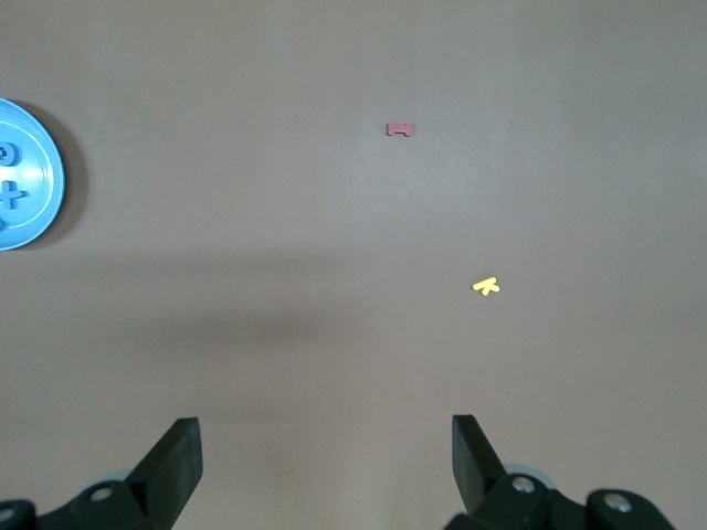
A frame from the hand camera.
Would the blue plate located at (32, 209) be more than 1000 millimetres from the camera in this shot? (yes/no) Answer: No
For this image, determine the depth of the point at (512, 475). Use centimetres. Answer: 10.8 centimetres
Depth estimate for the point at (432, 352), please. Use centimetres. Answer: 62.1 centimetres
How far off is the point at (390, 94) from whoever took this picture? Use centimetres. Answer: 55.9 centimetres
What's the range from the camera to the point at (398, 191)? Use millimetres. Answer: 582 millimetres
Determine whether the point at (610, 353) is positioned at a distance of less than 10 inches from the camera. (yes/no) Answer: No
